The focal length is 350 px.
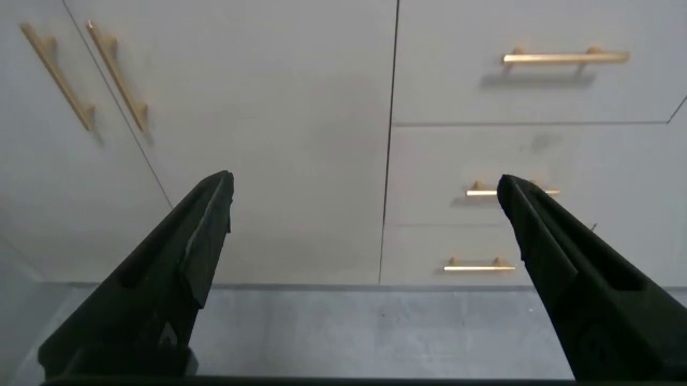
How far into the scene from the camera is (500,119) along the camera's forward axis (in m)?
0.480

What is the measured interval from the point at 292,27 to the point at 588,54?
343 mm

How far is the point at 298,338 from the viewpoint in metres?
0.805

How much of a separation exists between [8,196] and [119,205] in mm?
197

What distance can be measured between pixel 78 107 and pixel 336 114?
1.154ft

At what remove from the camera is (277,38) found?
0.406 meters

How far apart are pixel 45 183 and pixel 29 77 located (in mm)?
220

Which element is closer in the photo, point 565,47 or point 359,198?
point 565,47

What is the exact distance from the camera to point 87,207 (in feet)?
2.074

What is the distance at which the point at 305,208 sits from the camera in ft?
2.013

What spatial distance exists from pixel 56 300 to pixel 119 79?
0.737 metres

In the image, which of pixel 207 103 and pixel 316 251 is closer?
pixel 207 103

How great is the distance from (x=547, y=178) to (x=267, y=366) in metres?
0.684

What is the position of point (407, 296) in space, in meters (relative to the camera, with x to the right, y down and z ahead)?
(0.153, 0.246, 0.830)

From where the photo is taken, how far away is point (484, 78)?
43.9 cm

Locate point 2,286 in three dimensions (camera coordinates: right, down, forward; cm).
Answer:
(-73.5, 20.3, 74.8)

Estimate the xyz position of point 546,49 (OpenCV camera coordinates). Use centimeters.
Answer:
(24.2, -17.0, 41.2)

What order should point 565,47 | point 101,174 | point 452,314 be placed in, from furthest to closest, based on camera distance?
1. point 452,314
2. point 101,174
3. point 565,47

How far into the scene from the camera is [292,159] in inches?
21.08

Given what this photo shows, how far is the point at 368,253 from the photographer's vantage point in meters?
0.705

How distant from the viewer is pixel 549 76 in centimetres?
43.5

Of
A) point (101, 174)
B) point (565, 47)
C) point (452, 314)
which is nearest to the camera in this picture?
point (565, 47)
